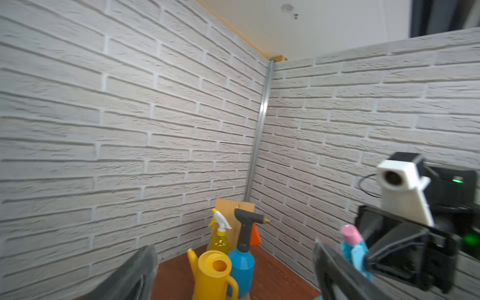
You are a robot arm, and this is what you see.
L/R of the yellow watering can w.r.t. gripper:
Left.
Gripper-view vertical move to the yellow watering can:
Down.
